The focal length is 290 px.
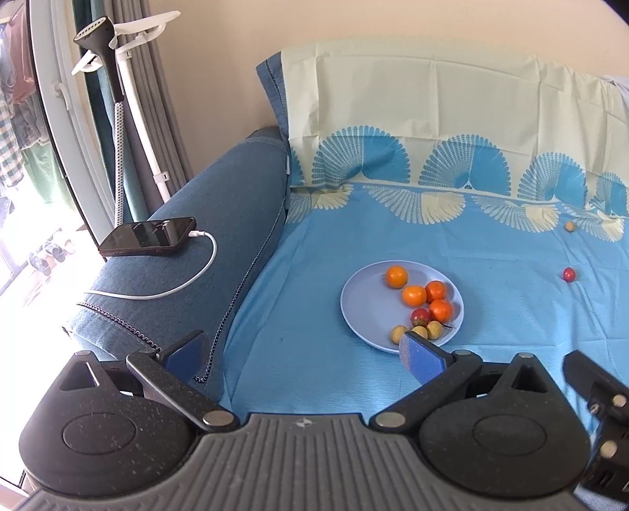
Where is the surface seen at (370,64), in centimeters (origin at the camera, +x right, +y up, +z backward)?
(15.5, 49.1, -59.2)

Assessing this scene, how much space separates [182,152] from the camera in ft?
3.29

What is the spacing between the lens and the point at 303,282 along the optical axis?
0.52 m

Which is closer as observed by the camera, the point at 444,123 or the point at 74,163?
the point at 444,123

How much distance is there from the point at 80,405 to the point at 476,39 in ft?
3.08

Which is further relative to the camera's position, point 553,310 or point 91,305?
point 553,310

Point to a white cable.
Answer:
(192, 280)

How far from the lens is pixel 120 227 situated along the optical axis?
0.41m

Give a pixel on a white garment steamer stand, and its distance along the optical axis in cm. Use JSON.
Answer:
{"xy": [129, 78], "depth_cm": 56.8}

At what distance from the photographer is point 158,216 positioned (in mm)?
447

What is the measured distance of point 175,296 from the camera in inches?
12.98

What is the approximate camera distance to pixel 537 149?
576 millimetres

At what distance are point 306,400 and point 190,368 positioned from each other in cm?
27.2

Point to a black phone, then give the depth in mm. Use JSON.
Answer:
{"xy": [149, 236], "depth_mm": 377}

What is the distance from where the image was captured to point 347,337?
41.9 centimetres

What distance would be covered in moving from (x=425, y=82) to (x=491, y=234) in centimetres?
40.2

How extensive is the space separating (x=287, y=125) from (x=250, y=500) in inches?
32.47

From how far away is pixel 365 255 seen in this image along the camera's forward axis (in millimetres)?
558

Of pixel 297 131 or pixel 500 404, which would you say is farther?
pixel 297 131

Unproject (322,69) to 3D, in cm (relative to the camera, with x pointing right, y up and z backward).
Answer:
(3.7, 48.7, -62.2)
